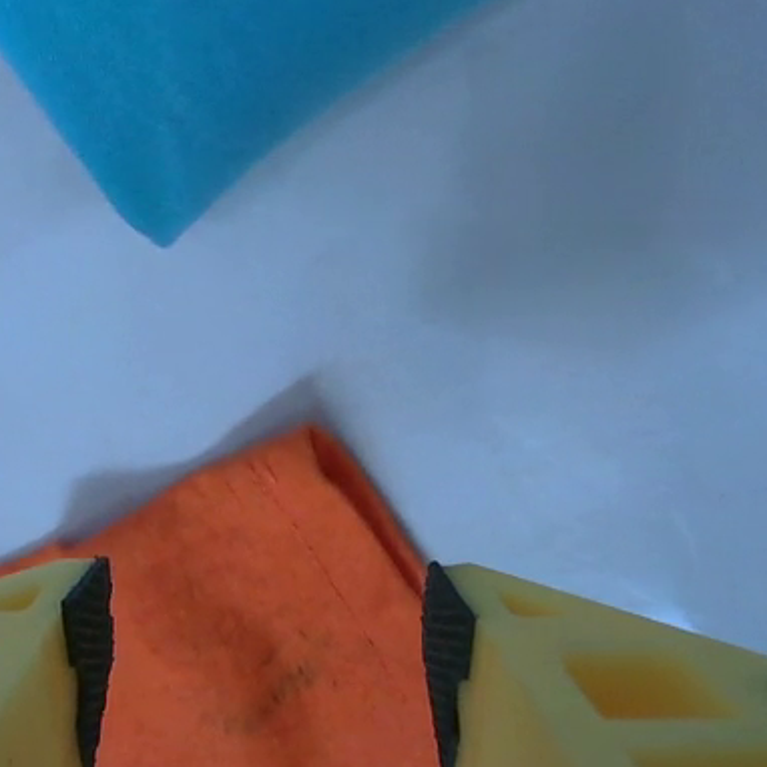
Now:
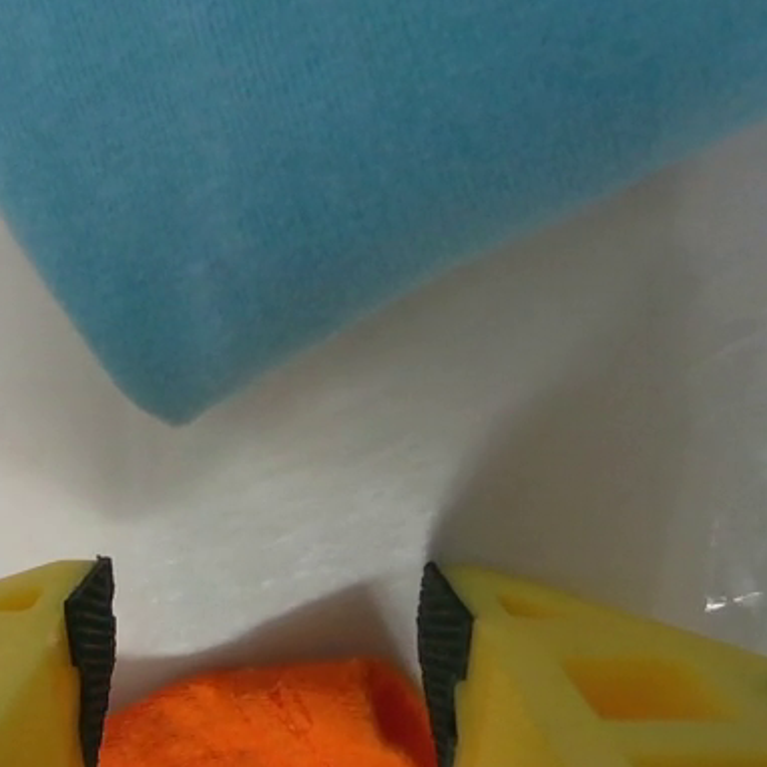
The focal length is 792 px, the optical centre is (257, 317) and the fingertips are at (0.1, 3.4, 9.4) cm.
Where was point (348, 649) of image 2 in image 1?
[300, 416]
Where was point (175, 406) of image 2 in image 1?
[161, 229]
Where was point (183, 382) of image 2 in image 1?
[165, 210]
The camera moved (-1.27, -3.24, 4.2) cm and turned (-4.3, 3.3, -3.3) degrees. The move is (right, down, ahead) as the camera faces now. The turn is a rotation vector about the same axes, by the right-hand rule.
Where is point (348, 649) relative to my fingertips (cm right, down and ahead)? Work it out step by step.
Same point in image 1: (300, 416)
Lens distortion: small
Without the rotation = (300, 416) rotated by (4.3, -3.3, 3.3) degrees = (250, 357)
Parallax in y = 357 - 649 = -292 px
Pixels from centre = 357 - 317 = 40 px
Depth = (focal length * move down - pixels from centre * move ahead) / parallax = (792 * (-3.24) - 40 * 4.2) / (-292) = (-2566.08 - 168) / (-292) = -2734.08 / (-292) = 9.4 cm
Right of the camera = (x - centre x) * depth / focal length = (348 - 257) * 9.4 / 792 = 1.1 cm
Down from the camera = (y - centre y) * depth / focal length = (649 - 317) * 9.4 / 792 = 3.9 cm
From the fingertips = (right, down, depth) - fingertips = (1.1, 3.9, 9.4) - (0.1, 3.4, 9.4) = (1.0, 0.5, 0.0) cm
Between the fingers? yes
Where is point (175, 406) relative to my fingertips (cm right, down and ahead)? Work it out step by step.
Same point in image 1: (161, 229)
Lens distortion: small
Without the rotation = (161, 229) rotated by (4.3, -3.3, 3.3) degrees = (120, 160)
Parallax in y = 160 - 406 = -246 px
Pixels from centre = 160 - 317 = -157 px
Depth = (focal length * move down - pixels from centre * move ahead) / parallax = (792 * (-3.24) - (-157) * 4.2) / (-246) = (-2566.08 - (-659.4)) / (-246) = -1906.68 / (-246) = 7.8 cm
Right of the camera = (x - centre x) * depth / focal length = (175 - 257) * 7.8 / 792 = -0.8 cm
Down from the camera = (y - centre y) * depth / focal length = (406 - 317) * 7.8 / 792 = 0.9 cm
From the fingertips = (right, down, depth) - fingertips = (-0.8, 0.9, 7.8) - (0.1, 3.4, 9.4) = (-0.9, -2.5, -1.6) cm
Between the fingers? no
